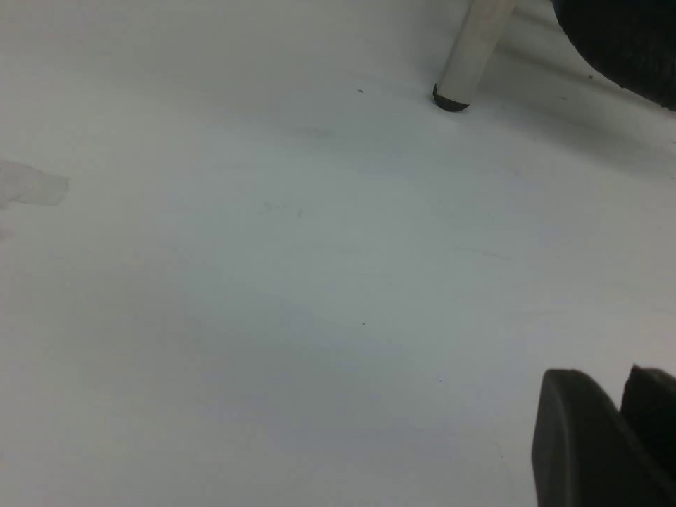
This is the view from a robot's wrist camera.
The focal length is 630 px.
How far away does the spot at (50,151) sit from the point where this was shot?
roughly 272 mm
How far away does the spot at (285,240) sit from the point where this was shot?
roughly 264 mm
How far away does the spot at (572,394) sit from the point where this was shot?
roughly 102 mm
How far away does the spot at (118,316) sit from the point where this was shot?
roughly 229 mm
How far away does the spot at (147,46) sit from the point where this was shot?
roughly 339 mm
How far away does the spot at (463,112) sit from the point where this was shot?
roughly 366 mm
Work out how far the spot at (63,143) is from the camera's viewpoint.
roughly 277 mm
